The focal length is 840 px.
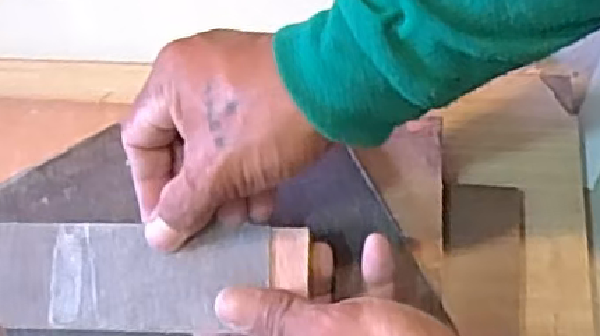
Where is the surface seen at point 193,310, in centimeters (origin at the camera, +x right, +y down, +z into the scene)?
(-5.3, 7.0, 41.9)

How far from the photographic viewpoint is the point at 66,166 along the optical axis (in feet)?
1.632

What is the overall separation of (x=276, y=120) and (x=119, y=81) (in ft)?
0.781

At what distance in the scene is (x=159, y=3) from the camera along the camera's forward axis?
62.4cm

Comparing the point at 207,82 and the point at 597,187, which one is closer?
the point at 207,82

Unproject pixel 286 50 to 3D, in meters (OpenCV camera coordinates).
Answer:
(-0.006, -0.049, 0.353)

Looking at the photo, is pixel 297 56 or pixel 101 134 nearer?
pixel 297 56

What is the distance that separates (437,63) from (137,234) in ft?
0.599

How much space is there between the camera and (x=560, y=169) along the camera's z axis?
53.9cm

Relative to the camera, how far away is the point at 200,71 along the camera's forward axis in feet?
1.214

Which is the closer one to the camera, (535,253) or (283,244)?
(283,244)

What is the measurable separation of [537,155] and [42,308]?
0.313 meters

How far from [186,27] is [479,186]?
9.83 inches

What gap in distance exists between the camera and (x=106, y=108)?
0.508 m

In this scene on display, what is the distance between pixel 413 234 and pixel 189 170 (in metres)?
0.161

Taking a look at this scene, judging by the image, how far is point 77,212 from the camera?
19.15 inches

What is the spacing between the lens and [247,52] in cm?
36.8

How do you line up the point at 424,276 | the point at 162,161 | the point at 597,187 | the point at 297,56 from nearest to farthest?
1. the point at 297,56
2. the point at 162,161
3. the point at 424,276
4. the point at 597,187

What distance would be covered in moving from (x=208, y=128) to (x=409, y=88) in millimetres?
90

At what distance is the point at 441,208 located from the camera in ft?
1.615

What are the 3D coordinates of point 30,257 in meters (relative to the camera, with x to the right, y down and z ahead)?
(-0.139, 0.046, 0.433)

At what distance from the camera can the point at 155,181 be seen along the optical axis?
41.8 cm

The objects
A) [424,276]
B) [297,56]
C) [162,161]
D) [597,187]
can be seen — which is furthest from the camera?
[597,187]
